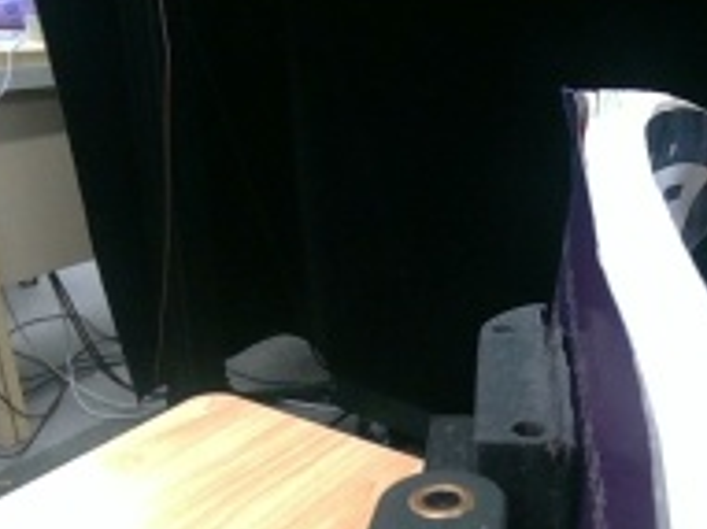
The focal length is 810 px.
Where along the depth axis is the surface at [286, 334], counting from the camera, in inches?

Roughly 69.3 in.

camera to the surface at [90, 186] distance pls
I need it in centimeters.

Close to 144.1 cm.

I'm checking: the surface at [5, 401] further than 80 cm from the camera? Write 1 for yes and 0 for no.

1

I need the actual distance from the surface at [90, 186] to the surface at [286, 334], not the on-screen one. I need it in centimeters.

Best guess: 51.1 cm.

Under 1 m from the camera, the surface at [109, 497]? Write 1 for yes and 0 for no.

1

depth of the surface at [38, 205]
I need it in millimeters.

Depth: 1670 mm.

